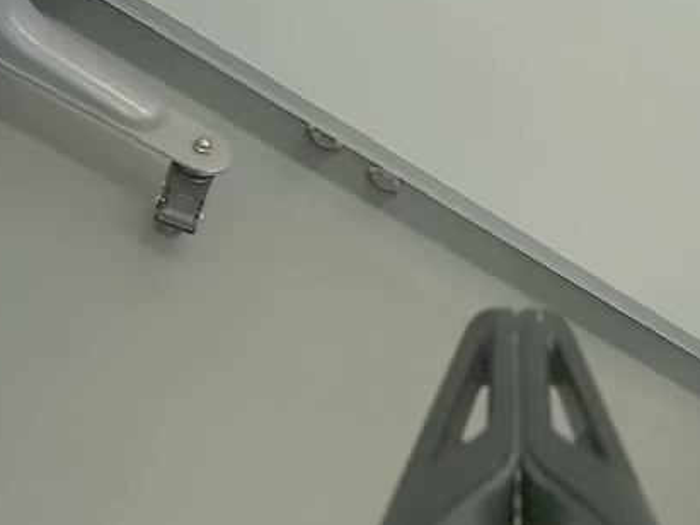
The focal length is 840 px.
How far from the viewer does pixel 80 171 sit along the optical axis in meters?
0.691

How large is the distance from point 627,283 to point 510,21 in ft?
0.925

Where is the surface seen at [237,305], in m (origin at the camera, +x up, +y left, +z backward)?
(-0.034, 0.084, -0.674)

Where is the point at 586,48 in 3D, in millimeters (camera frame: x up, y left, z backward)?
(167, -184, -632)

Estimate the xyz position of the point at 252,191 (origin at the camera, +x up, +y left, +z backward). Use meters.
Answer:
(0.062, 0.081, -0.757)

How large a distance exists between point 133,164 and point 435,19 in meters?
0.270

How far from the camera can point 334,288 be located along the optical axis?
2.389 feet

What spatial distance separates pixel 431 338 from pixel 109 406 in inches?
11.14

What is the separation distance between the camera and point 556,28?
630 millimetres

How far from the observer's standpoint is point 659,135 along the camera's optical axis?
66.1 centimetres

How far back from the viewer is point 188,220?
642mm

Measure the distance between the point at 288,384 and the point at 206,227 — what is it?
0.499 feet

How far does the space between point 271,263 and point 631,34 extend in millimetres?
342

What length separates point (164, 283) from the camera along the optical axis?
2.158ft

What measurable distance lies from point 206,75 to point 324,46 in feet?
0.552

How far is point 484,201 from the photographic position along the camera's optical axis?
0.752 m

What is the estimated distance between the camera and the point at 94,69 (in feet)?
2.072

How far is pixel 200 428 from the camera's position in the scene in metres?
0.595
